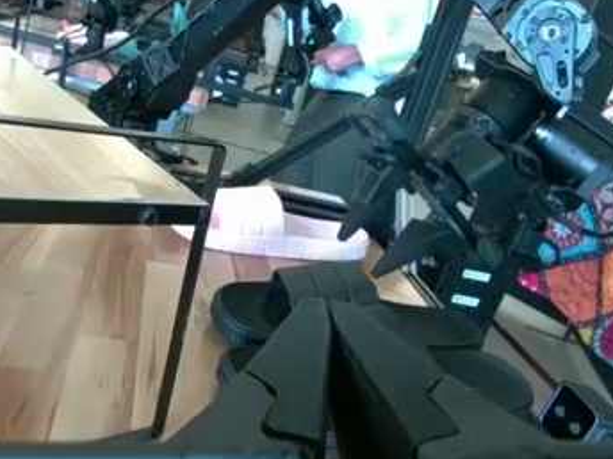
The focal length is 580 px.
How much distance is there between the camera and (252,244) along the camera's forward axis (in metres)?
0.631

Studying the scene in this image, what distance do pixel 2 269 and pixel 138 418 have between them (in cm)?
18.3

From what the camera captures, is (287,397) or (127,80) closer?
(287,397)

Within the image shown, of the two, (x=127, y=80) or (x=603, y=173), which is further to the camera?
(x=127, y=80)

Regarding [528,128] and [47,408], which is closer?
[47,408]

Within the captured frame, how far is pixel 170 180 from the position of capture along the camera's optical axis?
0.305 metres

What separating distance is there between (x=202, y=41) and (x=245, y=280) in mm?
282

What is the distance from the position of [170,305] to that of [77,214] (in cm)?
21.5

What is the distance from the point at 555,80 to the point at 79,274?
417mm

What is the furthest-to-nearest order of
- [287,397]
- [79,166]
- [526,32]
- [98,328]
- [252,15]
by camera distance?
[252,15]
[526,32]
[98,328]
[79,166]
[287,397]

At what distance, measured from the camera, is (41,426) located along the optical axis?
0.298 meters

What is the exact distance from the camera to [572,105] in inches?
18.12

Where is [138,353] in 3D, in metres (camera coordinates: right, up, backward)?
(-0.113, -0.083, -0.384)

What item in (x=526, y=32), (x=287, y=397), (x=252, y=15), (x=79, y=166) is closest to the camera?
(x=287, y=397)

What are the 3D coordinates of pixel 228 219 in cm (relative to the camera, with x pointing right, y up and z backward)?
(-8.9, 1.1, -65.7)

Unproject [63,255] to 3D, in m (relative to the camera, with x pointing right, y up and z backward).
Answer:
(-0.204, -0.021, -0.475)

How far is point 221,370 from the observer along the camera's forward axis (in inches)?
15.40

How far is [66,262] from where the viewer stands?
1.524 feet

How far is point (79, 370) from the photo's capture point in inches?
13.68

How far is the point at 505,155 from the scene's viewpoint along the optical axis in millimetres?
466

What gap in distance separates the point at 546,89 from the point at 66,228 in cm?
43.0

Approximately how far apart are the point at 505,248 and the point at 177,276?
27.9 cm

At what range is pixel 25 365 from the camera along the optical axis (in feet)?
1.106
